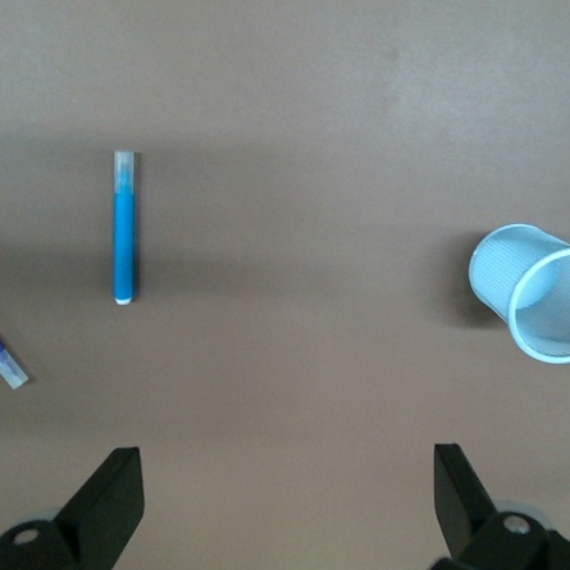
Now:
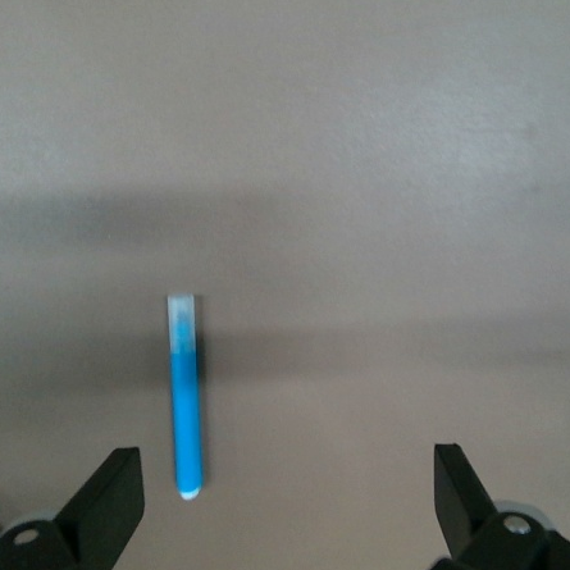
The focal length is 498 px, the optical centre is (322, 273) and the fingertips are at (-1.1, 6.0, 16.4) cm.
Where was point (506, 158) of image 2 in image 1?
[374, 72]
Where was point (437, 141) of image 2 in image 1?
[321, 54]
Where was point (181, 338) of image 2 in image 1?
[122, 181]
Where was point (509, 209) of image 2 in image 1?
[374, 112]
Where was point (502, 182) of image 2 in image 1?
[370, 91]
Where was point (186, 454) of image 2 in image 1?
[122, 271]
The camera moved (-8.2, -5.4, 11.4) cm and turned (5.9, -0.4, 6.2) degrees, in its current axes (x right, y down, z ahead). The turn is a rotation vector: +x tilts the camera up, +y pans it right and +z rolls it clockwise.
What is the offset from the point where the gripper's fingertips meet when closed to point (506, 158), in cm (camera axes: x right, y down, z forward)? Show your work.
Match in image 1: (374, 72)
Lens distortion: small
Corrected for the turn = (374, 72) rotated by (-5.9, 0.4, -6.2) degrees = (357, 125)
Disparity in x = 357 - 506 = -149 px
Pixels from centre = 357 - 322 = 35 px
Depth = (focal length · move right - pixels from centre · move ahead) / disparity = (498 · (-8.2) - 35 · 11.4) / (-149) = (-4083.6 - 399) / (-149) = -4482.6 / (-149) = 30.1 cm
Right of the camera = (x - centre x) · depth / focal length = (506 - 322) · 30.1 / 498 = 11.1 cm
Down from the camera = (y - centre y) · depth / focal length = (158 - 273) · 30.1 / 498 = -7.0 cm
Offset = (right, down, depth) - fingertips = (11.1, -7.0, 30.1) - (-1.1, 6.0, 16.4) = (12.2, -13.0, 13.7) cm
Between the fingers? no
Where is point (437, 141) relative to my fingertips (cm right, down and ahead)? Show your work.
Match in image 1: (321, 54)
Lens distortion: small
Corrected for the turn = (321, 54) rotated by (-5.9, 0.4, -6.2) degrees = (304, 114)
Disparity in x = 304 - 437 = -133 px
Pixels from centre = 304 - 322 = -18 px
Depth = (focal length · move right - pixels from centre · move ahead) / disparity = (498 · (-8.2) - (-18) · 11.4) / (-133) = (-4083.6 - (-205.2)) / (-133) = -3878.4 / (-133) = 29.2 cm
Right of the camera = (x - centre x) · depth / focal length = (437 - 322) · 29.2 / 498 = 6.7 cm
Down from the camera = (y - centre y) · depth / focal length = (141 - 273) · 29.2 / 498 = -7.7 cm
Offset = (right, down, depth) - fingertips = (6.7, -7.7, 29.2) - (-1.1, 6.0, 16.4) = (7.8, -13.7, 12.8) cm
Between the fingers? no
